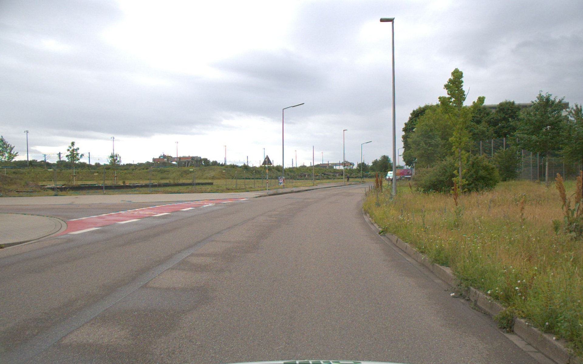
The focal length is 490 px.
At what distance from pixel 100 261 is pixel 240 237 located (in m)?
3.91

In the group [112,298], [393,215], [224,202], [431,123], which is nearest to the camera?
[112,298]

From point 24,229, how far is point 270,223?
655 cm

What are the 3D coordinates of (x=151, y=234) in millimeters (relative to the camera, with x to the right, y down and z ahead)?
(-3503, 1270, 11889)

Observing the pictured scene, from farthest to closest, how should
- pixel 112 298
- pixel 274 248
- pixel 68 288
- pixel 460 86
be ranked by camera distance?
pixel 460 86 → pixel 274 248 → pixel 68 288 → pixel 112 298

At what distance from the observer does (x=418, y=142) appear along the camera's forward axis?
5298cm

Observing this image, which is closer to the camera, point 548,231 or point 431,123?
point 548,231

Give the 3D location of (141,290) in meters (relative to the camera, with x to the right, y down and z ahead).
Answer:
(-1.92, 1.31, 6.07)

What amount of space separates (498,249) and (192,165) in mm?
34950

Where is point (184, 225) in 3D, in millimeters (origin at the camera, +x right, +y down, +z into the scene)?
(-3143, 1252, 13767)

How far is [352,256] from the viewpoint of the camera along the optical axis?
28.9 ft

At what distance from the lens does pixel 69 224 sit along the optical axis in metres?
14.2

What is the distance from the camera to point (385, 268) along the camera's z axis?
7.73 meters

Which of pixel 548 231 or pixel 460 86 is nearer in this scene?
pixel 548 231

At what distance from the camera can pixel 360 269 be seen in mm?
7548

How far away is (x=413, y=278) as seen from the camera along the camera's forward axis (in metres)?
7.01

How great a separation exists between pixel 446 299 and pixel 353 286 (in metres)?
1.20

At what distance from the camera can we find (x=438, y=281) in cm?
683

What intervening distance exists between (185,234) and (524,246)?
7.58 meters

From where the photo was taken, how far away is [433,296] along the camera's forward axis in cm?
592

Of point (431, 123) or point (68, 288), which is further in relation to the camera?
point (431, 123)

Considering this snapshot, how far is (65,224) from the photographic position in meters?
14.3

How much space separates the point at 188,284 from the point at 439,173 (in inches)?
716
